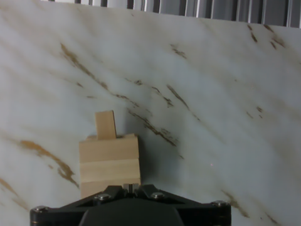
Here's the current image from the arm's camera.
The overall length of the protruding block located at 105,124 works out to 0.037 m.
From the lens, the protruding block located at 105,124 is about 0.368 m away.
The protruding block located at 105,124 is approximately 0.024 m in width.
